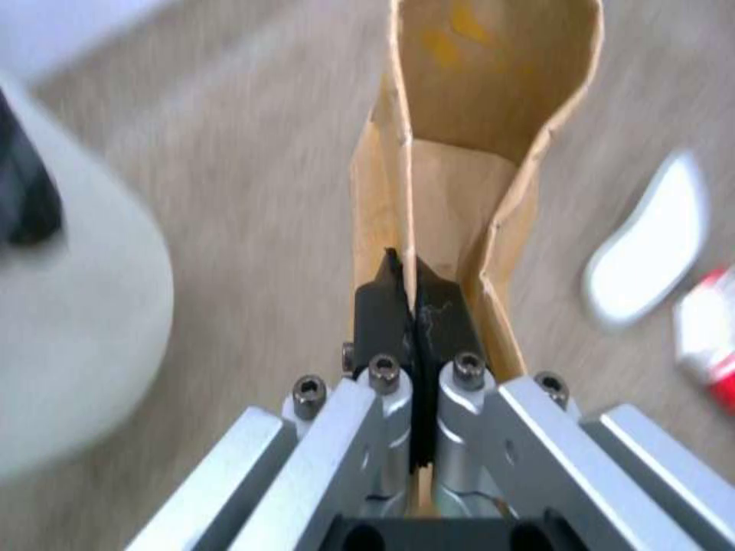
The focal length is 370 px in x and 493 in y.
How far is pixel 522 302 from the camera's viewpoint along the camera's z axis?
1.595ft

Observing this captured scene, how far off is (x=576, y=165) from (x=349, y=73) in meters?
0.391

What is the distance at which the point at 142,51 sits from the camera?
0.639m

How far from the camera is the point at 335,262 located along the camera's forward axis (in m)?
0.496

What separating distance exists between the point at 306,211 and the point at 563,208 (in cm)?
37.9

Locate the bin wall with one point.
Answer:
(70,329)

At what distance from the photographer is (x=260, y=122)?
23.12 inches

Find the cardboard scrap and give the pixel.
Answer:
(491, 99)

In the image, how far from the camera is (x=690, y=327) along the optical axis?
0.460 metres

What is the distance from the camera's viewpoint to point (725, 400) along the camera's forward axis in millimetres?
431

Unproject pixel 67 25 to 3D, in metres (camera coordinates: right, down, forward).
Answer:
(-0.467, -0.293, 0.567)

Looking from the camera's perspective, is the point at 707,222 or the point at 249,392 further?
the point at 707,222

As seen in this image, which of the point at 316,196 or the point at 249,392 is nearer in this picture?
the point at 249,392

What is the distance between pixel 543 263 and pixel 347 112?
348 millimetres

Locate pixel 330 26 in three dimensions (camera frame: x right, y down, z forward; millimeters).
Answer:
(-73, -354, 690)

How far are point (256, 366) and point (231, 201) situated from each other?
19.4 centimetres

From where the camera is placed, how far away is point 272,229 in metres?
0.510

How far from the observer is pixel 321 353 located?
44.7cm
